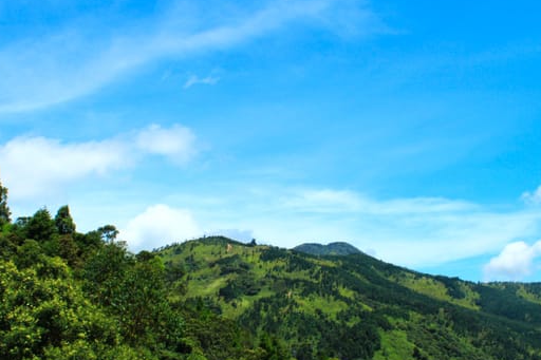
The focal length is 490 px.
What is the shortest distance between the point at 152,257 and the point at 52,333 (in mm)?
56387

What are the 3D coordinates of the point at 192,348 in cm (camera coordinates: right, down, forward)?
(-1223, 2666, 7669)

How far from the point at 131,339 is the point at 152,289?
14.3 ft

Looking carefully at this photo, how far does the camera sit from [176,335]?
47.2m

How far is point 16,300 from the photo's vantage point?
24.3 m

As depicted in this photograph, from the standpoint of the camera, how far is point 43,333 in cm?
2299

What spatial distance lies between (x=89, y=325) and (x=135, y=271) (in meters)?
17.5

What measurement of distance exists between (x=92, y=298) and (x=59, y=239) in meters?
42.2

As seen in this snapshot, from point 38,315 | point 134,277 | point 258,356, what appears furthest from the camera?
point 258,356

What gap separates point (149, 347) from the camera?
185ft

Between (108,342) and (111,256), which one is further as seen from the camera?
(111,256)

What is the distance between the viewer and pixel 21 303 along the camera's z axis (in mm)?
24443

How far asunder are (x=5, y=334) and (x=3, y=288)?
5.03m

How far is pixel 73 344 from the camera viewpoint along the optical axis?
22548mm

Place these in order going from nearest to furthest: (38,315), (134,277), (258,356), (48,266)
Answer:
(38,315) → (48,266) → (134,277) → (258,356)

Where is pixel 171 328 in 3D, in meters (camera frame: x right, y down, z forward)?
(-9.20, 13.91, 45.51)

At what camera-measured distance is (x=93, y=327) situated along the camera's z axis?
25.5 meters

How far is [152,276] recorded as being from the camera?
42.5m

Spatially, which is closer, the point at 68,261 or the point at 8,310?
the point at 8,310

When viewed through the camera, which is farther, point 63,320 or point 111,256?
point 111,256

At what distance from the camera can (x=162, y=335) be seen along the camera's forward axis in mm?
45709

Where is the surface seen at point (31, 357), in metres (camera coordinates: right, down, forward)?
(-10.94, 8.13, 22.37)

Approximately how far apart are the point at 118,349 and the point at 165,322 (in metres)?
18.5
